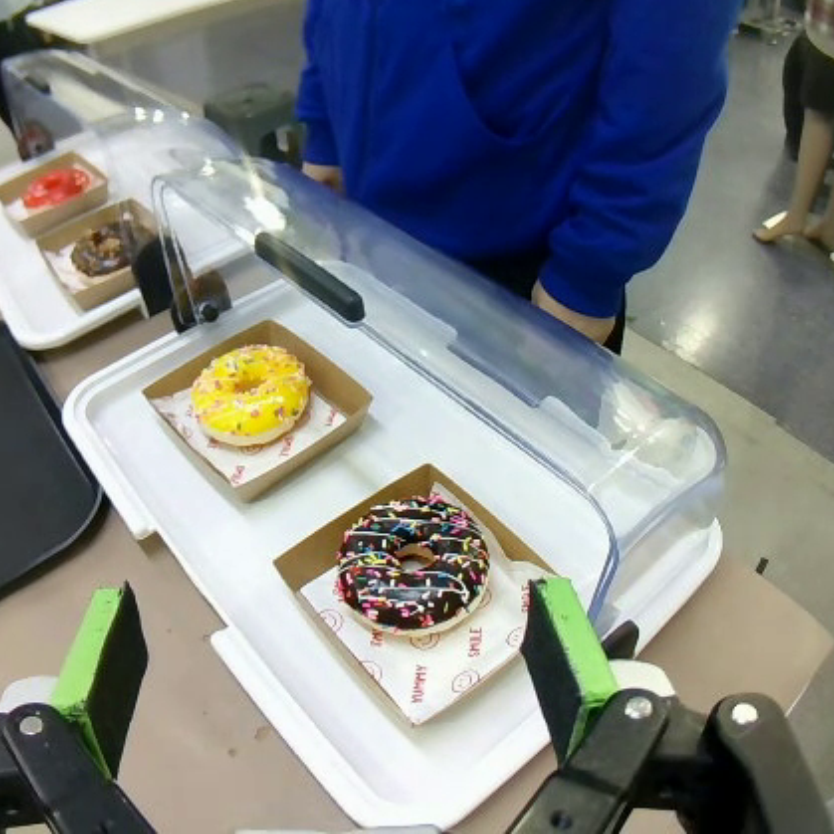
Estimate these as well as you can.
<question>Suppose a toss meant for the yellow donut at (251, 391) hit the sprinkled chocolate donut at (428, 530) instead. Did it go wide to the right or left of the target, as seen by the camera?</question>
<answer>right</answer>
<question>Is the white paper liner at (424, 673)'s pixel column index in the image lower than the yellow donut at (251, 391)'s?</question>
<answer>no</answer>
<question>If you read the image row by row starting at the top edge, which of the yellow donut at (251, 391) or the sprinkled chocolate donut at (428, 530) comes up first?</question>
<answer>the yellow donut</answer>
